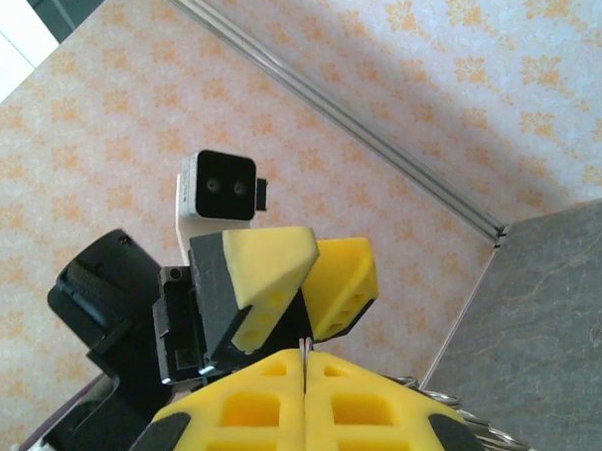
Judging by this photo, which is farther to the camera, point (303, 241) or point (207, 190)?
point (207, 190)

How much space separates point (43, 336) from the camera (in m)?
0.680

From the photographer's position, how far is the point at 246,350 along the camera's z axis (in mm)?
177

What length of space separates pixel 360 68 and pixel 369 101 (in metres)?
0.084

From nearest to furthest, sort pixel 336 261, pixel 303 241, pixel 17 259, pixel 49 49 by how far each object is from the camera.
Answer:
pixel 303 241, pixel 336 261, pixel 17 259, pixel 49 49

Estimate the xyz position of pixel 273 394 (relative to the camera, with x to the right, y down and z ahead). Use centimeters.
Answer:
(-0.5, 3.1, 7.0)

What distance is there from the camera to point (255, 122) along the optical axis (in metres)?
0.797

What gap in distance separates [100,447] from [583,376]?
1.571ft

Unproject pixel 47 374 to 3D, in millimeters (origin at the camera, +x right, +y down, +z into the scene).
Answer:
(-437, 256, 673)

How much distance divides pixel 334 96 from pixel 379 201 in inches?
9.33

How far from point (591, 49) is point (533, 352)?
1.231 ft

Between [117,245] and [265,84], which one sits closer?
[117,245]

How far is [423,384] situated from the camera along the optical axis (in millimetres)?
692

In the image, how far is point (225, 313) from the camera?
0.159 meters

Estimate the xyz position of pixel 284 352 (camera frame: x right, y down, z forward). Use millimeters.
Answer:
(-4, 29, 88)

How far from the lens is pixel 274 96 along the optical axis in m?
0.811

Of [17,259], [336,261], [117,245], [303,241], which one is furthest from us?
[17,259]

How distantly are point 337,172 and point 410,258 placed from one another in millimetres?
238

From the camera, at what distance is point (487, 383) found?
549mm

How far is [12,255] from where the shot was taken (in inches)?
27.18

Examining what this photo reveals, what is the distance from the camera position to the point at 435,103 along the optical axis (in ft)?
2.103

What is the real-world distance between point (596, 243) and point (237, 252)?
573 mm

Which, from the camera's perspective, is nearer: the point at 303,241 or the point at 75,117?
the point at 303,241
